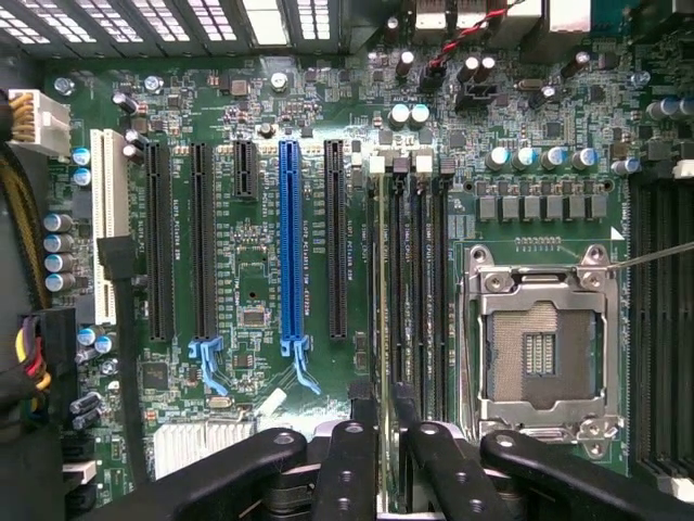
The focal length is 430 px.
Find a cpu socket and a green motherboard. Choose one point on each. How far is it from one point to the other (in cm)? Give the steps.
Cpu socket: pixel (538, 354), depth ~ 20.2 cm
Green motherboard: pixel (259, 293), depth ~ 20.1 cm
Gap in the image plane ~ 13.5 cm
Depth gap = 20.2 - 20.1 = 0.1 cm
Straight-line distance = sqrt(gap in the image plane**2 + depth gap**2) = sqrt(13.5**2 + 0.1**2) = 13.5 cm
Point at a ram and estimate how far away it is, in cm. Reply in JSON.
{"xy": [380, 282], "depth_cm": 19.8}
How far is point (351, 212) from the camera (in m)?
0.201
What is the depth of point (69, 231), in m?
0.199
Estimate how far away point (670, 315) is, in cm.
20.2
